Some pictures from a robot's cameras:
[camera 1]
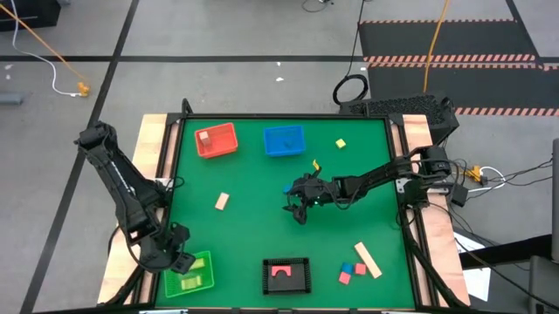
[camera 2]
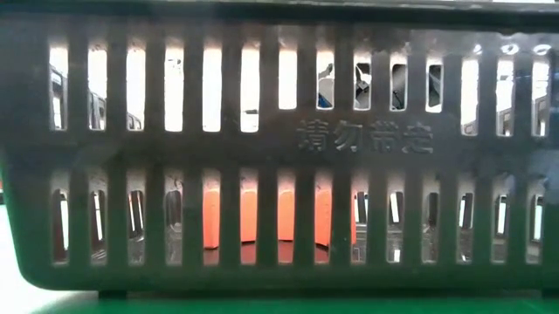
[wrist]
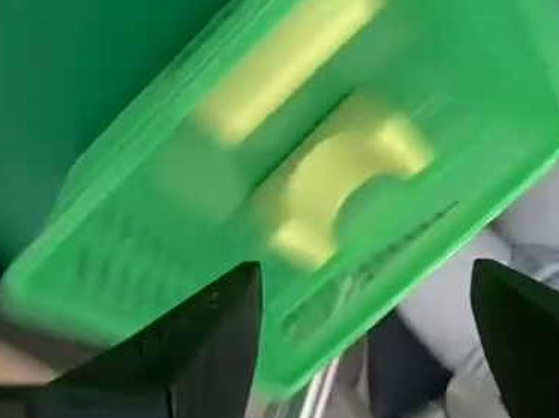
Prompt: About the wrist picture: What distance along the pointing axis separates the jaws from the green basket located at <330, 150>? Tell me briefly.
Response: 3.0 in forward.

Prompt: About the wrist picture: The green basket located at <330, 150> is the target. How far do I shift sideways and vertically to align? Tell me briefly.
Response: 0.2 in left and 0.5 in up, then it's aligned.

